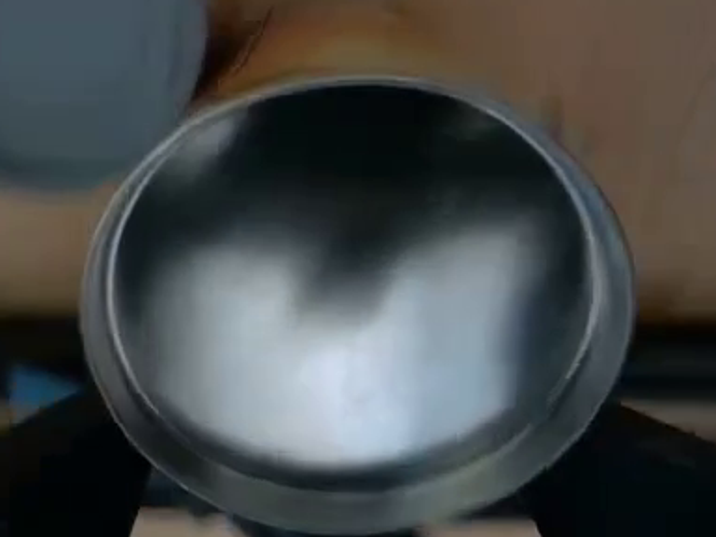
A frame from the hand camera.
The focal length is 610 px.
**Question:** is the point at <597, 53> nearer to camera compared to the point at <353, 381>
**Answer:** No

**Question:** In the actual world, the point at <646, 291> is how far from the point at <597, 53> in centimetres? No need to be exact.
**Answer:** Around 8 cm

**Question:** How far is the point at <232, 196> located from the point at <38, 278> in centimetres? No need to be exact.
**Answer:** Around 13 cm

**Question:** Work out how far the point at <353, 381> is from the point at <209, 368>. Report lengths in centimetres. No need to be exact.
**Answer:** Around 2 cm

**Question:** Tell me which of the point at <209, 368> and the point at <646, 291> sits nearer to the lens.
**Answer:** The point at <209, 368>

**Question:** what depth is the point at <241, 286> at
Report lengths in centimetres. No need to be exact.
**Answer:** Around 8 cm

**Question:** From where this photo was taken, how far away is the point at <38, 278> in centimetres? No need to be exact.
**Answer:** Around 18 cm

